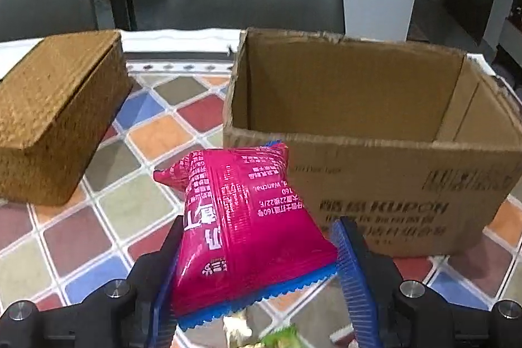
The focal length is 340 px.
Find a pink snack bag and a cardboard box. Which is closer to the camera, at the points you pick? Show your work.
Pink snack bag: at (243, 220), depth ≈ 9.3 cm
Cardboard box: at (372, 148), depth ≈ 19.7 cm
Compare the depths: 9.3 < 19.7
Closer: pink snack bag
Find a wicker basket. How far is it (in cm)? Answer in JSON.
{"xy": [44, 120], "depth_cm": 30.1}
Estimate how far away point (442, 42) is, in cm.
236.2
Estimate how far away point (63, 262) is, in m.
0.28
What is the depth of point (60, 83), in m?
0.35
